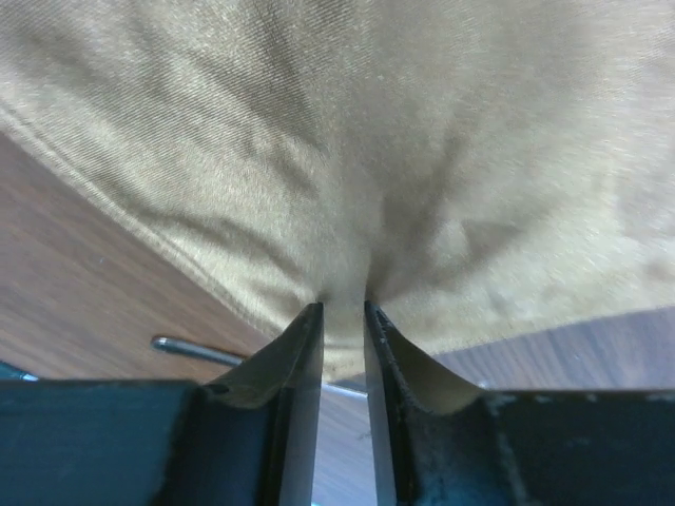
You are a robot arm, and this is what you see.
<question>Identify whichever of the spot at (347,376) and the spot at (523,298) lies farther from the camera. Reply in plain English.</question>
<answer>The spot at (347,376) is further away.</answer>
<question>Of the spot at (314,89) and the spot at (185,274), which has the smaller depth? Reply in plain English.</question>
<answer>The spot at (314,89), it seems.</answer>
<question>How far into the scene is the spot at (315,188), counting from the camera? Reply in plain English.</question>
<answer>Roughly 0.114 m.</answer>
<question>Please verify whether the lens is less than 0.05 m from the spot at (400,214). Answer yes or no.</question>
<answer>No.</answer>
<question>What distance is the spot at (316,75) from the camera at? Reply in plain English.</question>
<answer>The depth is 0.091 m.</answer>
